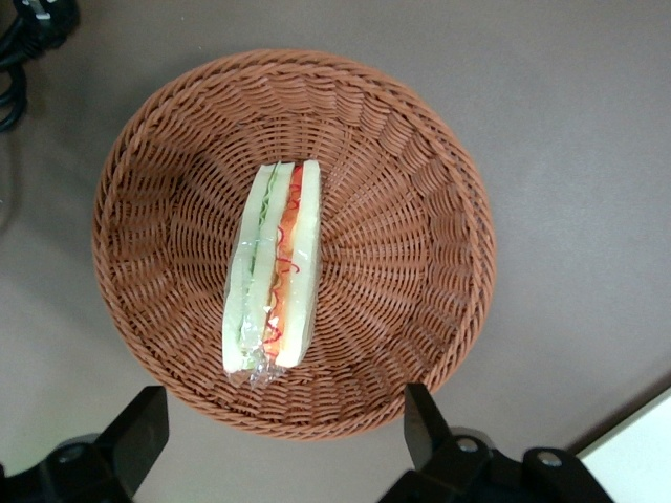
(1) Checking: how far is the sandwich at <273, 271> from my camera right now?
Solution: 25.0 cm
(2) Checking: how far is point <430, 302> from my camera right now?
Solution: 32.6 cm
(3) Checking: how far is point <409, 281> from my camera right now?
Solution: 32.8 cm
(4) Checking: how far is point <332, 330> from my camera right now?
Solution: 34.7 cm
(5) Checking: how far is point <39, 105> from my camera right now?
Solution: 32.6 cm
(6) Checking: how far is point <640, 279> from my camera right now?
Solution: 32.9 cm
